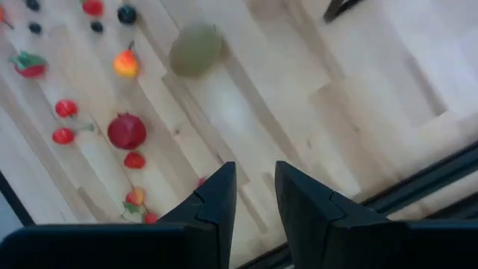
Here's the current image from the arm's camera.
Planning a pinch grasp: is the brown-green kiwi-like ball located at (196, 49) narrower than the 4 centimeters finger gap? No
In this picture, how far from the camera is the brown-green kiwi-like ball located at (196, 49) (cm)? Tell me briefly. About 27.3 centimeters from the camera.
